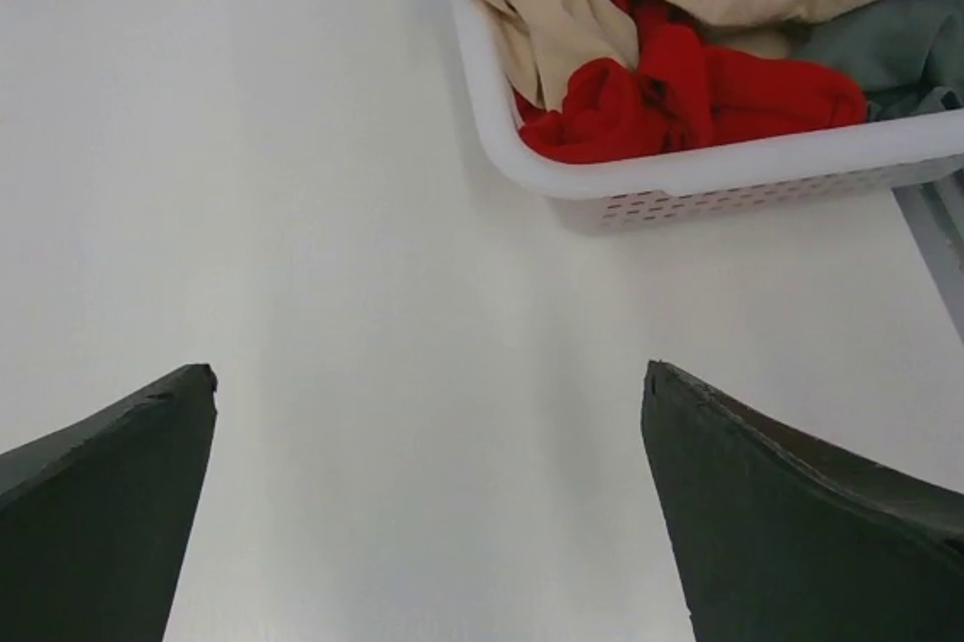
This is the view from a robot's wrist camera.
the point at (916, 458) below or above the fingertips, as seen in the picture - below
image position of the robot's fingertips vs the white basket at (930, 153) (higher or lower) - lower
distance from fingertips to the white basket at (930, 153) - 21.8 cm
